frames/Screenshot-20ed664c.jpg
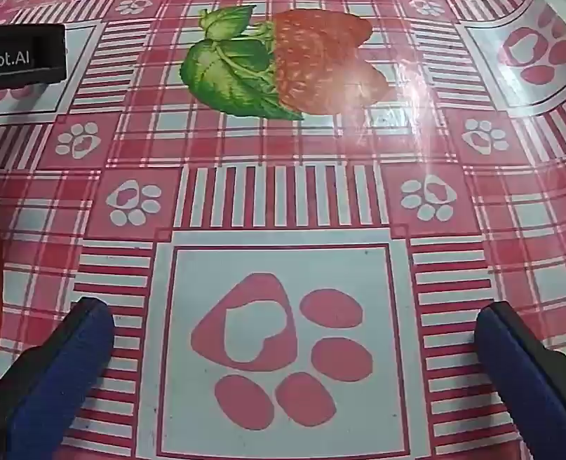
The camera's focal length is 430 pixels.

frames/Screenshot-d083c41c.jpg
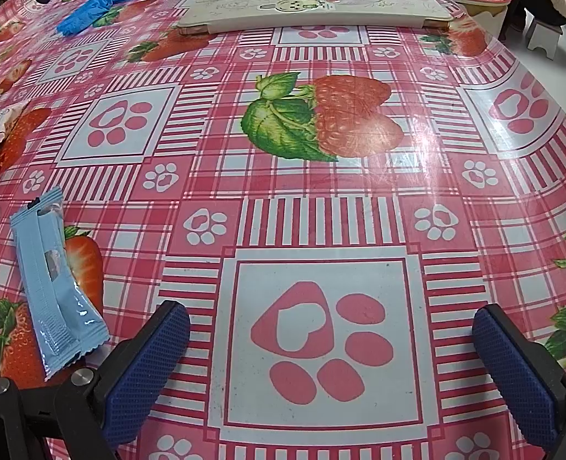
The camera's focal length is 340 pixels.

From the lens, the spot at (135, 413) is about 7.5 cm away.
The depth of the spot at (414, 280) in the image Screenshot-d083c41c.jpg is 11.8 cm.
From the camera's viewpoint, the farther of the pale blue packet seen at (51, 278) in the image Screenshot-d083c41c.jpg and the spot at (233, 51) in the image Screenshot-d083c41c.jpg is the spot at (233, 51) in the image Screenshot-d083c41c.jpg.
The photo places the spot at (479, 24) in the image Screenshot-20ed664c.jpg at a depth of 18.7 cm.
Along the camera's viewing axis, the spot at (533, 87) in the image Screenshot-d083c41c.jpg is 14.7 cm out.
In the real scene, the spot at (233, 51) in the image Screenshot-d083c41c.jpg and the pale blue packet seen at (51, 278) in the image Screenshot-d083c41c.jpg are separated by 19.7 cm, point to point.
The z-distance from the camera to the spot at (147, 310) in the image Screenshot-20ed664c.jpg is 11.9 cm.
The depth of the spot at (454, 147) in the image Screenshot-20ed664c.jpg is 14.6 cm.
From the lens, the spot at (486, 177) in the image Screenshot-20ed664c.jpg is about 13.9 cm away.
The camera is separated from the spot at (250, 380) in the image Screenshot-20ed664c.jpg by 10.9 cm.
